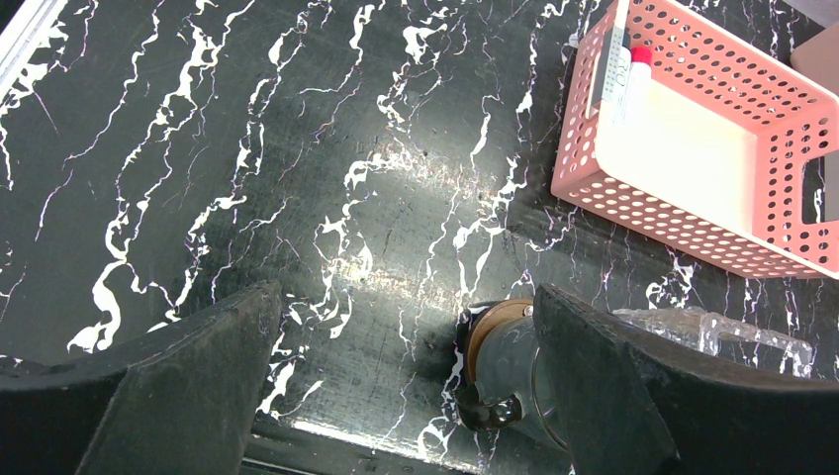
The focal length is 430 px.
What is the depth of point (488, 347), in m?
0.314
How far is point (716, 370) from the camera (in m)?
0.074
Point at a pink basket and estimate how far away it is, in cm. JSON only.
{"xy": [695, 182], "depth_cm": 47.7}
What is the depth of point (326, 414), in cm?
31.9
